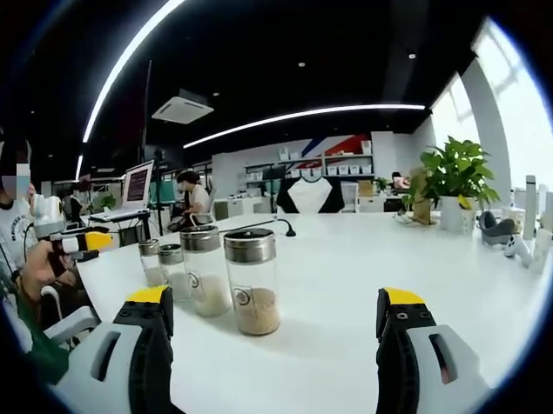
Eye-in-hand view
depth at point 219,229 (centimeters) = 83.8
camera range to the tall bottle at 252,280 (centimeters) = 16.6
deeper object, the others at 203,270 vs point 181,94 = point 181,94
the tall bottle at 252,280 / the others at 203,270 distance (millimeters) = 75
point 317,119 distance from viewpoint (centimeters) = 458.3
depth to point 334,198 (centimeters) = 118.5
